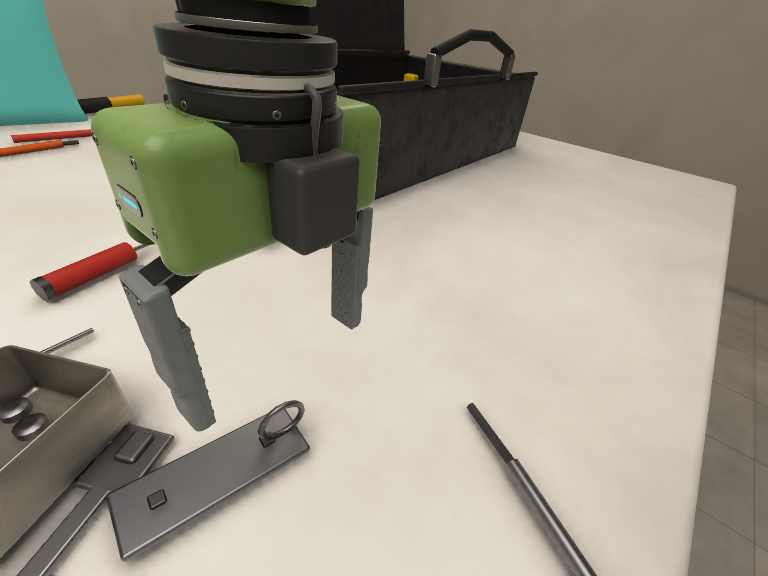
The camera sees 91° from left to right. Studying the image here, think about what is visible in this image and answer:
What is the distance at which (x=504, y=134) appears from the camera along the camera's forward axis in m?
1.197

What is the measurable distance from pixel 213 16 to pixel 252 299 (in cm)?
43.2

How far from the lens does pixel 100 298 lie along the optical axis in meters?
0.493

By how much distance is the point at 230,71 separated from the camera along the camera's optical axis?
0.121 metres

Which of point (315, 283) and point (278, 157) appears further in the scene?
point (315, 283)

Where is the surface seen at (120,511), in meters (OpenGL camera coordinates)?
(-0.198, -0.168, -0.282)

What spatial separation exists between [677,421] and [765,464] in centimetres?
127.0

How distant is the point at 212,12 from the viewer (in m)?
0.119

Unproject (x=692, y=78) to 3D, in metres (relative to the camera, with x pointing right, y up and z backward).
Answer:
(1.497, 1.017, -1.819)

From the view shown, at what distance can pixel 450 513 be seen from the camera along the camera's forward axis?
317 millimetres

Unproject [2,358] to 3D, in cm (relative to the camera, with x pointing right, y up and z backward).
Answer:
(-34.7, -6.4, -34.1)

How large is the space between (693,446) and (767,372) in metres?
1.735

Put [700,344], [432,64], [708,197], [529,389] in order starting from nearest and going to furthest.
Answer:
[529,389] < [700,344] < [432,64] < [708,197]

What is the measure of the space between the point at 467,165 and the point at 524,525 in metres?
0.971

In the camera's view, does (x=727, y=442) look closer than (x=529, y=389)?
No

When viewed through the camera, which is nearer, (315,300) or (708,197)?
(315,300)

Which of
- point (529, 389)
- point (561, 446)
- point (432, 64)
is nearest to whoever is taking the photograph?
point (561, 446)

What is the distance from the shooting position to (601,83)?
6.743ft

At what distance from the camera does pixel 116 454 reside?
32.0 centimetres

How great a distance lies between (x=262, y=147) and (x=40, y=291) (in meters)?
0.516

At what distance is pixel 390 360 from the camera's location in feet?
1.479

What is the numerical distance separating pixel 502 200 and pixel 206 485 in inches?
32.38

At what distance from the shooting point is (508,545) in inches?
11.85
